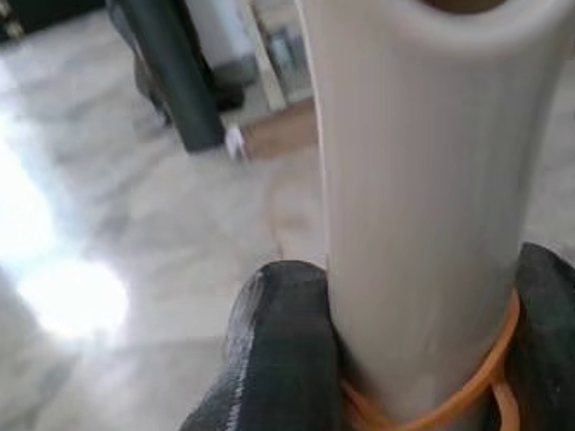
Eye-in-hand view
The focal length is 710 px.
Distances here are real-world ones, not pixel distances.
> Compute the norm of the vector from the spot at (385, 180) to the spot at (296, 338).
0.019 m
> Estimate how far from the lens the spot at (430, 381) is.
0.074 m
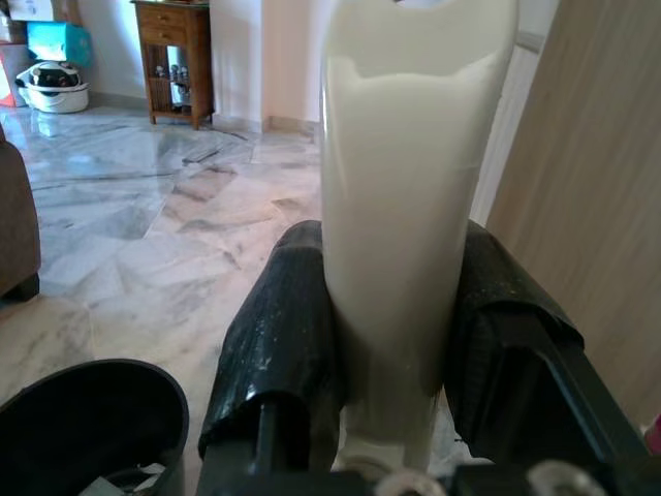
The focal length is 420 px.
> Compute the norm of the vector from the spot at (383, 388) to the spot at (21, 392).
0.737 m
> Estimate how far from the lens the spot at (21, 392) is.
0.611 m
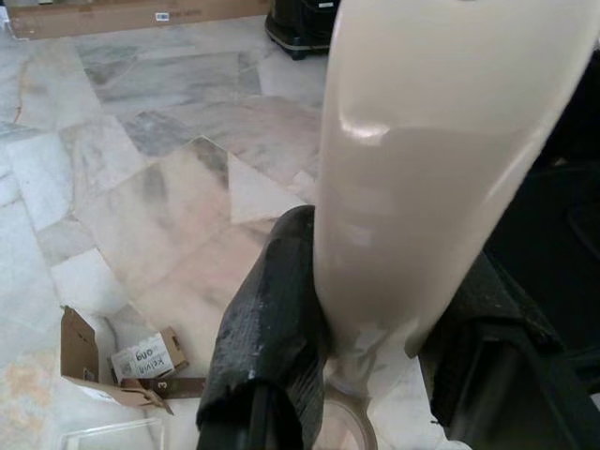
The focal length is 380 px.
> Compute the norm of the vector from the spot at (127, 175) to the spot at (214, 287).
0.419 m
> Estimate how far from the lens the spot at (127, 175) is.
1.017 m
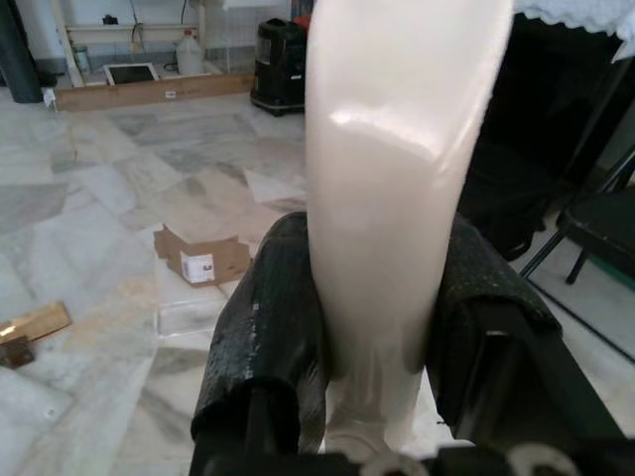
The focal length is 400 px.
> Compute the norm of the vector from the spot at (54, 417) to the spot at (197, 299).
0.384 m
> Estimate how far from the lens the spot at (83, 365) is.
0.885 m
